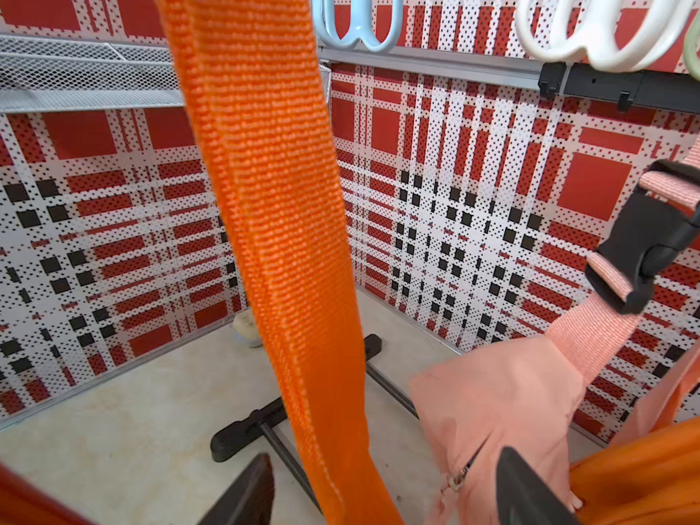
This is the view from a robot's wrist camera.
how much up/down does the arm need to go, in the tool frame, to face the white hook located at 590,42 straight on
112 mm up
72 mm forward along the gripper axis — would that still leave it short of the white hook located at 590,42? Answer yes or no.
Yes
Estimate the left/right move needed to align the gripper with the white hook located at 590,42.
100 mm right
